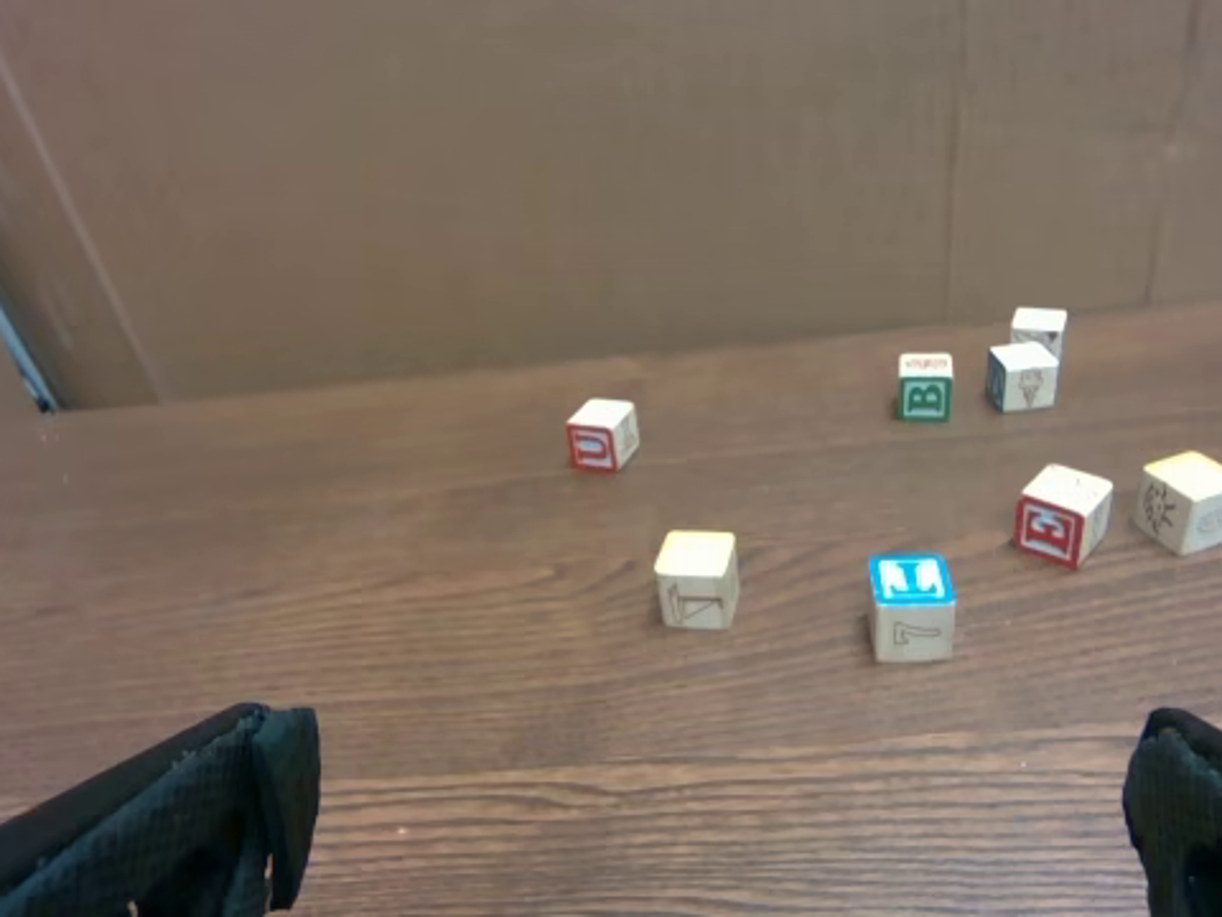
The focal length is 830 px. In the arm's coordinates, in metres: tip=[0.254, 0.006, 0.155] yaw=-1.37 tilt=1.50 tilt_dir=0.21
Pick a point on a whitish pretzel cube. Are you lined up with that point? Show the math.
Whitish pretzel cube: pixel (1192, 492)
Where the gripper would land if lowered straight down: below the image
Gap right in the image ~ 0.201 m
Gap up in the image ~ 0.232 m
Image right, in the arm's axes = (cos(yaw), sin(yaw)) = (cos(-1.37), sin(-1.37)) = (0.199, -0.980)
Image up, in the arm's axes = (-sin(yaw), cos(yaw)) = (0.980, 0.199)
Move = gap right * image right + gap up * image up = 0.201 * (0.199, -0.980) + 0.232 * (0.980, 0.199) = (0.267, -0.151) m
New position = tip + move = (0.254, 0.006) + (0.267, -0.151) = (0.521, -0.145) m
Distance to move = sqrt(0.267**2 + (-0.151)**2) = 0.307 m
Lined up (within 0.02 m)? 0.307 >= 0.02, so no
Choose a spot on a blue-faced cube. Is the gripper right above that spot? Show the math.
Blue-faced cube: pixel (917, 597)
Where the gripper would land if lowered straight down: below the image
Gap right in the image ~ 0.073 m
Gap up in the image ~ 0.178 m
Image right, in the arm's axes = (cos(yaw), sin(yaw)) = (cos(-1.37), sin(-1.37)) = (0.199, -0.980)
Image up, in the arm's axes = (-sin(yaw), cos(yaw)) = (0.980, 0.199)
Move = gap right * image right + gap up * image up = 0.073 * (0.199, -0.980) + 0.178 * (0.980, 0.199) = (0.189, -0.036) m
New position = tip + move = (0.254, 0.006) + (0.189, -0.036) = (0.443, -0.030) m
Distance to move = sqrt(0.189**2 + (-0.036)**2) = 0.192 m
Lined up (within 0.02 m)? 0.192 >= 0.02, so no
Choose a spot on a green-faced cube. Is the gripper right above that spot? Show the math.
Green-faced cube: pixel (922, 368)
Where the gripper would land if lowered straight down: below the image
Gap right in the image ~ 0.120 m
Gap up in the image ~ 0.375 m
Image right, in the arm's axes = (cos(yaw), sin(yaw)) = (cos(-1.37), sin(-1.37)) = (0.199, -0.980)
Image up, in the arm's axes = (-sin(yaw), cos(yaw)) = (0.980, 0.199)
Move = gap right * image right + gap up * image up = 0.120 * (0.199, -0.980) + 0.375 * (0.980, 0.199) = (0.391, -0.043) m
New position = tip + move = (0.254, 0.006) + (0.391, -0.043) = (0.645, -0.037) m
Distance to move = sqrt(0.391**2 + (-0.043)**2) = 0.393 m
Lined up (within 0.02 m)? 0.393 >= 0.02, so no
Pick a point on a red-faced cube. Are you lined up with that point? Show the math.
Red-faced cube: pixel (1062, 510)
Where the gripper would land if lowered straight down: below the image
Gap right in the image ~ 0.146 m
Gap up in the image ~ 0.230 m
Image right, in the arm's axes = (cos(yaw), sin(yaw)) = (cos(-1.37), sin(-1.37)) = (0.199, -0.980)
Image up, in the arm's axes = (-sin(yaw), cos(yaw)) = (0.980, 0.199)
Move = gap right * image right + gap up * image up = 0.146 * (0.199, -0.980) + 0.230 * (0.980, 0.199) = (0.254, -0.097) m
New position = tip + move = (0.254, 0.006) + (0.254, -0.097) = (0.508, -0.091) m
Distance to move = sqrt(0.254**2 + (-0.097)**2) = 0.272 m
Lined up (within 0.02 m)? 0.272 >= 0.02, so no
